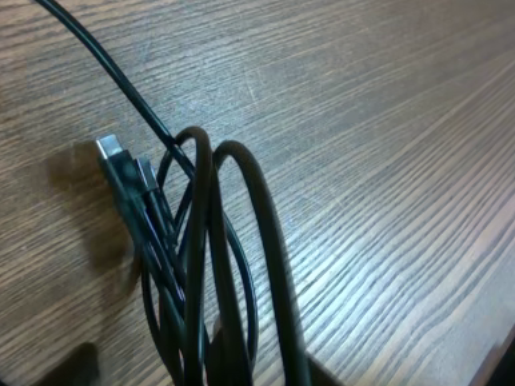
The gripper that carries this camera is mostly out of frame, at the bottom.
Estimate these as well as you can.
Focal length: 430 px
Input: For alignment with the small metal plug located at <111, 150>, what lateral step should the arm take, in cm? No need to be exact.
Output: left 3 cm
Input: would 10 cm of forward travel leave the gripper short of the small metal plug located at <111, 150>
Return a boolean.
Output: false
